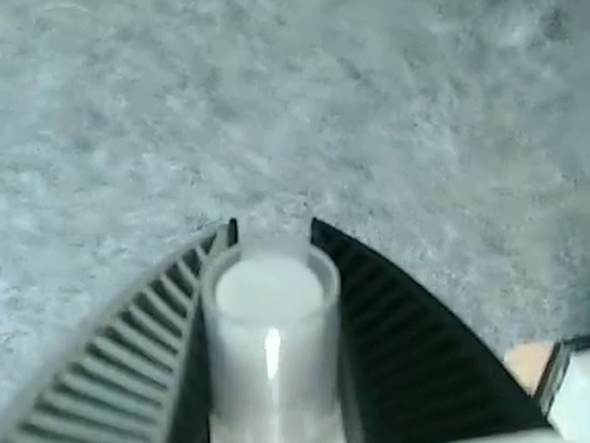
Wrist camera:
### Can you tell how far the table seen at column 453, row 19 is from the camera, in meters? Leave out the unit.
0.194

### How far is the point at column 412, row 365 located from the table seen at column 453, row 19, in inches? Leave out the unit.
4.9

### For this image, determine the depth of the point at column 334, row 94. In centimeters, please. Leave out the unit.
20.7

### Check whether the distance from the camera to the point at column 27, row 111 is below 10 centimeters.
no

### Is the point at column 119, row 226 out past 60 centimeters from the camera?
no

